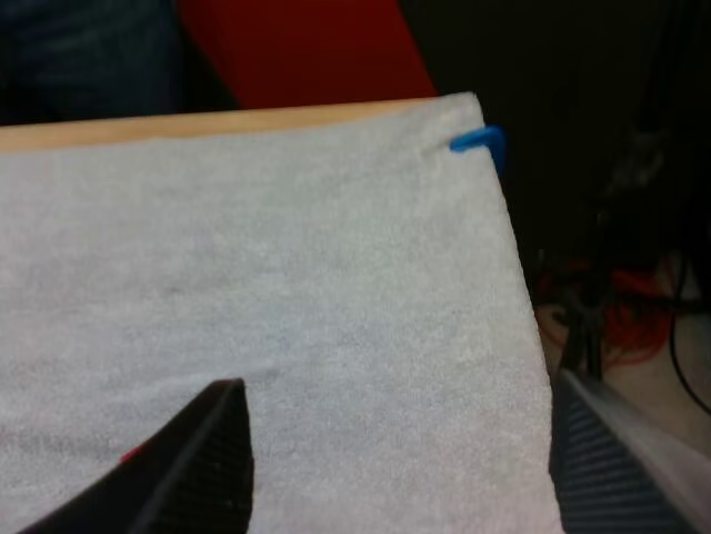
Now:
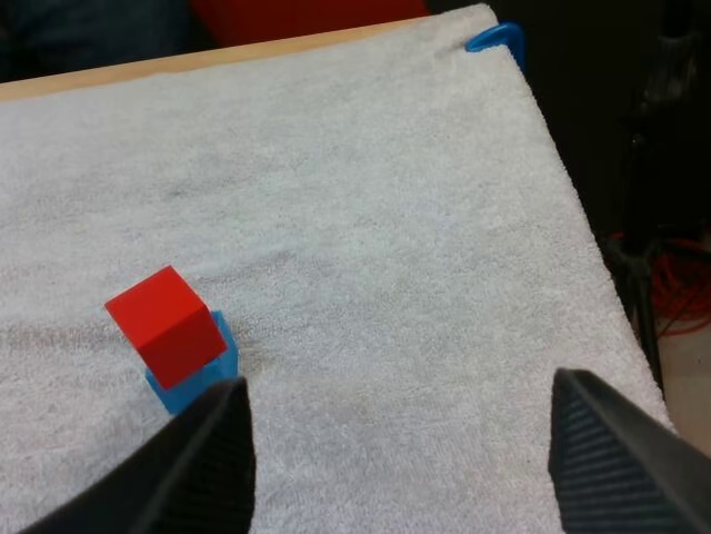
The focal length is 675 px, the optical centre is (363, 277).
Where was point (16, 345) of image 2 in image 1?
[26, 448]
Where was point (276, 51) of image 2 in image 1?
[271, 126]
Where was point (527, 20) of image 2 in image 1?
[511, 69]
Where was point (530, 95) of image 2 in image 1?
[505, 211]
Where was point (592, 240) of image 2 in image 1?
[547, 382]
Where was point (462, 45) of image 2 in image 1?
[447, 143]
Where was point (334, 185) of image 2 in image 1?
[322, 296]
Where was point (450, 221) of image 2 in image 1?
[425, 350]
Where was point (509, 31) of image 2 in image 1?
[491, 135]
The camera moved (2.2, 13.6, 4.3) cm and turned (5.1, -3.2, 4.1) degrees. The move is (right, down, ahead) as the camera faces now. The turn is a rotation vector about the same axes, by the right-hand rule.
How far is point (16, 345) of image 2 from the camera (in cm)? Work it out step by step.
In image 1: (26, 448)
Lens distortion: small
Without the rotation = (26, 448) rotated by (-5.1, 3.2, -4.1) degrees = (78, 531)
Disparity in y = 531 − 345 = 186 px
Pixels from centre = 531 − 277 = 254 px
Depth = (focal length × move down − pixels from centre × move ahead) / disparity = (675 × 13.6 − 254 × 4.3) / 186 = (9180 − 1092.2) / 186 = 8087.8 / 186 = 43.5 cm
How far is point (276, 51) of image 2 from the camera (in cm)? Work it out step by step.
In image 1: (271, 126)
Lens distortion: small
Without the rotation = (271, 126) rotated by (-5.1, 3.2, -4.1) degrees = (302, 194)
Disparity in y = 194 − 51 = 143 px
Pixels from centre = 194 − 277 = -83 px
Depth = (focal length × move down − pixels from centre × move ahead) / disparity = (675 × 13.6 − (-83) × 4.3) / 143 = (9180 − (-356.9)) / 143 = 9536.9 / 143 = 66.7 cm
